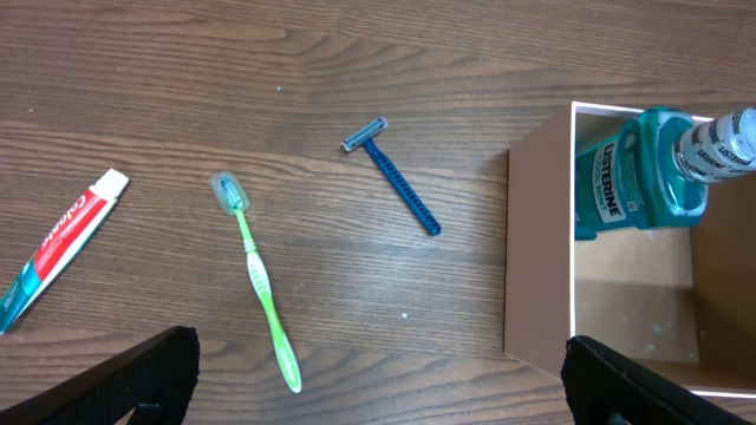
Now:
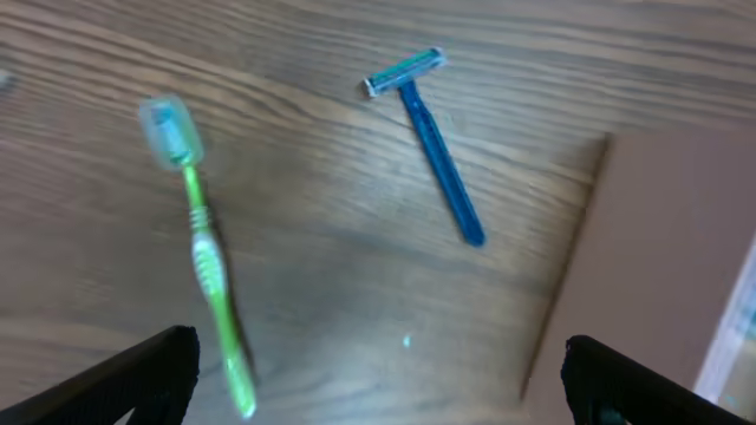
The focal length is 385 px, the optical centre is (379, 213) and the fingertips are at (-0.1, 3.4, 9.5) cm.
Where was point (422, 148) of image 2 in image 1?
[386, 179]
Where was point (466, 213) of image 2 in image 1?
[425, 215]
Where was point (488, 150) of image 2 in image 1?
[431, 173]
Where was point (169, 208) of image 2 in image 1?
[229, 243]
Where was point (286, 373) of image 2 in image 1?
[321, 355]
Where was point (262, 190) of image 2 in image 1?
[287, 222]
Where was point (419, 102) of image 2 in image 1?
[378, 150]
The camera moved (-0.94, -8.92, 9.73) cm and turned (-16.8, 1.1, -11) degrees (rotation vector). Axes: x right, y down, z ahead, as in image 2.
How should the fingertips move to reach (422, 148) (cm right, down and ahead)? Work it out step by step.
Match in image 1: (386, 179)
Lens distortion: small
Corrected for the turn = (386, 179) rotated by (16.8, -1.1, 11) degrees = (397, 61)
Disparity in y = 61 - 148 = -87 px
Pixels from centre = 61 - 213 = -152 px
Depth = (focal length · move down - pixels from centre · move ahead) / disparity = (385 · (-8.92) - (-152) · 9.73) / (-87) = (-3434.2 - (-1478.96)) / (-87) = -1955.24 / (-87) = 22.5 cm
Right of the camera = (x - centre x) · depth / focal length = (422 - 379) · 22.5 / 385 = 2.5 cm
Down from the camera = (y - centre y) · depth / focal length = (148 - 213) · 22.5 / 385 = -3.8 cm
From the fingertips = (right, down, depth) - fingertips = (2.5, -3.8, 22.5) - (-0.1, 3.4, 9.5) = (2.6, -7.2, 13.0) cm
Would the fingertips close on that exact spot? no
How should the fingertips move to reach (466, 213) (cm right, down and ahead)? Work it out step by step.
Match in image 1: (425, 215)
Lens distortion: small
Corrected for the turn = (425, 215) rotated by (16.8, -1.1, 11) degrees = (429, 108)
Disparity in y = 108 - 213 = -105 px
Pixels from centre = 108 - 213 = -105 px
Depth = (focal length · move down - pixels from centre · move ahead) / disparity = (385 · (-8.92) - (-105) · 9.73) / (-105) = (-3434.2 - (-1021.65)) / (-105) = -2412.55 / (-105) = 23.0 cm
Right of the camera = (x - centre x) · depth / focal length = (466 - 379) · 23.0 / 385 = 5.2 cm
Down from the camera = (y - centre y) · depth / focal length = (213 - 213) · 23.0 / 385 = 0.0 cm
From the fingertips = (right, down, depth) - fingertips = (5.2, 0.0, 23.0) - (-0.1, 3.4, 9.5) = (5.3, -3.4, 13.5) cm
Would the fingertips close on that exact spot? no
